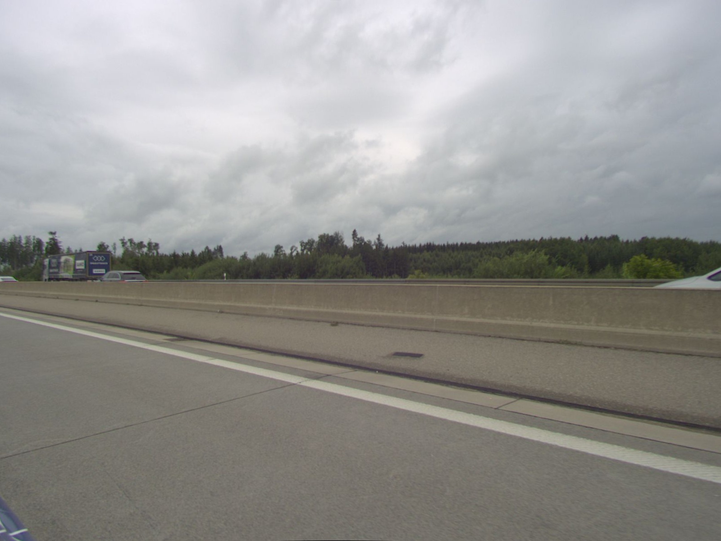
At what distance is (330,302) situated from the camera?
10654 mm

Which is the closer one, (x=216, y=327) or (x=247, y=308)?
(x=216, y=327)

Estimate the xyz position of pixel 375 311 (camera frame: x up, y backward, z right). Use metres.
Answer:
(-0.86, -9.73, 0.31)

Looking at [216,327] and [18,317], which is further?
[18,317]

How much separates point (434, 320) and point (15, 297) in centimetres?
3129

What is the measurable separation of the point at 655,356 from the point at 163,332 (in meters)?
10.6

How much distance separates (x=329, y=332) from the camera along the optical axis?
9679mm

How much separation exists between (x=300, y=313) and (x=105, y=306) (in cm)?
1148

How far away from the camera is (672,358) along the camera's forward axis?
6.19 meters

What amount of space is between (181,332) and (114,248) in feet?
143

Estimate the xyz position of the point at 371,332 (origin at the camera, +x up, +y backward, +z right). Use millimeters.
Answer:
(-1246, -9240, 207)

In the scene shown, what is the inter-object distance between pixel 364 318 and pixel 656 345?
208 inches

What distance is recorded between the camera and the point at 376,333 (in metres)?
9.13

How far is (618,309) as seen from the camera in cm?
691

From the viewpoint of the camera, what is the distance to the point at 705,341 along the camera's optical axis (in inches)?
244

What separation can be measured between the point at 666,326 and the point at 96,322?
15176 millimetres

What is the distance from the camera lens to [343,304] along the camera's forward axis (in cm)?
1037

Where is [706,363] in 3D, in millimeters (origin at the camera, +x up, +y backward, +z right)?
(-1139, -5880, 4337)

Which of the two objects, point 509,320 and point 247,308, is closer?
point 509,320

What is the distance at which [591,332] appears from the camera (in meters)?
7.05

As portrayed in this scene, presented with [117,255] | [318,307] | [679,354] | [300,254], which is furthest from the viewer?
[300,254]

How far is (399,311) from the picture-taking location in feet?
30.7

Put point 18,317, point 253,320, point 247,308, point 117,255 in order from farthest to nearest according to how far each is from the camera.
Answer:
point 117,255 → point 18,317 → point 247,308 → point 253,320
